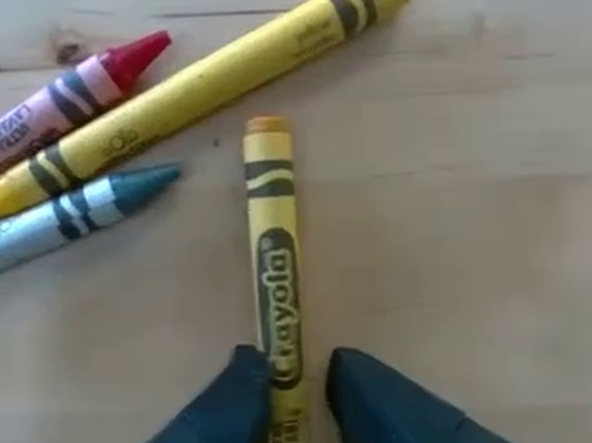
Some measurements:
Pushing a blind up over this picture from the bottom, which disappears first: the pink crayon at pixel (92, 85) or the pale grey-blue crayon at pixel (89, 210)?
A) the pale grey-blue crayon
B) the pink crayon
-> A) the pale grey-blue crayon
Scanning the photo from top to bottom, which of the pink crayon at pixel (92, 85) or the pale grey-blue crayon at pixel (89, 210) would you reach last?
A) the pink crayon
B) the pale grey-blue crayon
-> B) the pale grey-blue crayon
Suppose a hand presses on the camera-view left side of the pale grey-blue crayon at pixel (89, 210) and shoves it sideways; will the pale grey-blue crayon at pixel (89, 210) go toward the gripper or away from the gripper?
A) away from the gripper
B) toward the gripper
-> B) toward the gripper
